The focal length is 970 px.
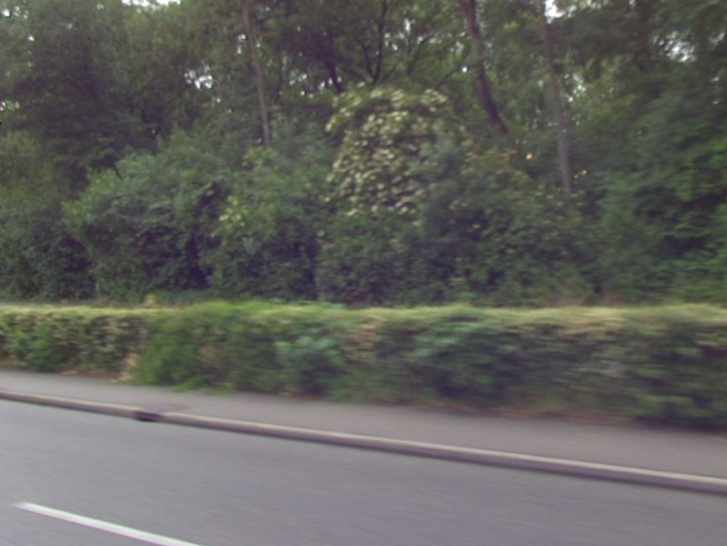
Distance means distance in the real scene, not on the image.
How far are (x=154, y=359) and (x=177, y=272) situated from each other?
20.8m

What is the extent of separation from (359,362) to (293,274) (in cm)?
1832

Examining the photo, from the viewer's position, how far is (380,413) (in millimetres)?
9954

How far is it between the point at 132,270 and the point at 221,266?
17.6ft

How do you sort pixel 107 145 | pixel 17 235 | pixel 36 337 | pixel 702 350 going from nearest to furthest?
pixel 702 350, pixel 36 337, pixel 107 145, pixel 17 235

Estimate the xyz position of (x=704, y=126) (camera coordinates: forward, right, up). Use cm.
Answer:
(2193, 761, 319)

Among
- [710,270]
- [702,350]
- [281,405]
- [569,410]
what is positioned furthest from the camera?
[710,270]

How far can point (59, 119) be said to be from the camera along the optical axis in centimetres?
4564

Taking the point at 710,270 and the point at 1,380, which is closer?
the point at 1,380

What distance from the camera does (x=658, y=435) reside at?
27.2ft

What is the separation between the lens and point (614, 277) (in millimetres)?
22786

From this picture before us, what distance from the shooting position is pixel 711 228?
72.1 ft

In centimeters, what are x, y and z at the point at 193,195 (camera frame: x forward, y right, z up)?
(3206, -567, 250)

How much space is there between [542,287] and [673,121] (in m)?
4.79

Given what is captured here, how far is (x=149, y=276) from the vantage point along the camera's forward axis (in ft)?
116

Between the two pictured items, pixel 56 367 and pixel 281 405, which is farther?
pixel 56 367

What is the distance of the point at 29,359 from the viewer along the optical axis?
49.9 ft

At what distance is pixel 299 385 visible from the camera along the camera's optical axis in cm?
1143

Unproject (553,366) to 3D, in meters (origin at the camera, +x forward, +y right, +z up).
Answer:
(9.27, 1.80, -0.86)

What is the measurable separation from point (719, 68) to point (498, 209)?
5.92m

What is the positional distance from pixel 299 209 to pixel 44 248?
23694 millimetres

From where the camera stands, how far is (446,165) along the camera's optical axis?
24.6m

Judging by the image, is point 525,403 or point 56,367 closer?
point 525,403
